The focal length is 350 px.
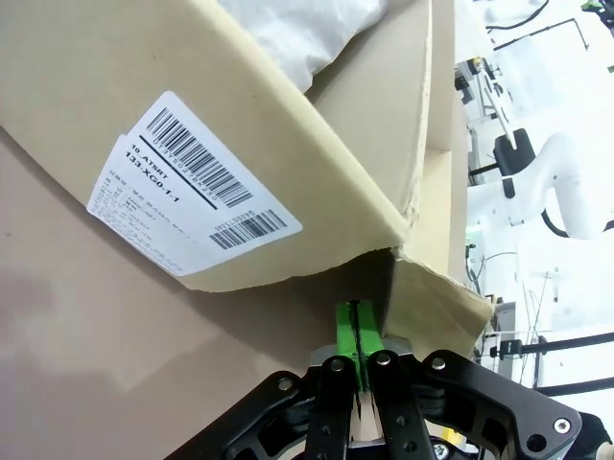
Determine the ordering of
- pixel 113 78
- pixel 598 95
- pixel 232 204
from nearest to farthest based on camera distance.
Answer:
pixel 113 78, pixel 232 204, pixel 598 95

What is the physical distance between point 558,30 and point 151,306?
2846 millimetres

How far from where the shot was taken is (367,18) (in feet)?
0.765

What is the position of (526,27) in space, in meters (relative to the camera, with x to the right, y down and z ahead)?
(1.536, -1.595, 1.816)

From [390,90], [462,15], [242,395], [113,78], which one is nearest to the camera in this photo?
[113,78]

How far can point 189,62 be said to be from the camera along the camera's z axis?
2.41 inches

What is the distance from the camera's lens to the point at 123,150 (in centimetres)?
8.8

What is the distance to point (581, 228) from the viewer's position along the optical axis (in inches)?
24.47

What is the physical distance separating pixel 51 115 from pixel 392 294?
0.446ft

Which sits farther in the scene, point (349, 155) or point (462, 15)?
point (462, 15)

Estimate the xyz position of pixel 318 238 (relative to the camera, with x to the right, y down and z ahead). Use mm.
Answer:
(1, -2, 92)

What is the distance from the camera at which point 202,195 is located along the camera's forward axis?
9.2cm

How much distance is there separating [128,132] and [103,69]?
0.019 meters

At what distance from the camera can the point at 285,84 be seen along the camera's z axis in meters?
0.064

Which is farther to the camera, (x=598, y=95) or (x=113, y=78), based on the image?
(x=598, y=95)

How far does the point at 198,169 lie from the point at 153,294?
0.093 meters

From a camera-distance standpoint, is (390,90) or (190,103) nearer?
(190,103)

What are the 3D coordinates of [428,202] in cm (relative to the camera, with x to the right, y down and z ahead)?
(13.0, -5.1, 37.9)

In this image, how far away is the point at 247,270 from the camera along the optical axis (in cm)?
11.8

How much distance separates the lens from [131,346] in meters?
0.139

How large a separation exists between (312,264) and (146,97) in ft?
0.215

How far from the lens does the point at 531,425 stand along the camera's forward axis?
0.067m

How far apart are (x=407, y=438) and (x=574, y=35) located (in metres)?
2.809
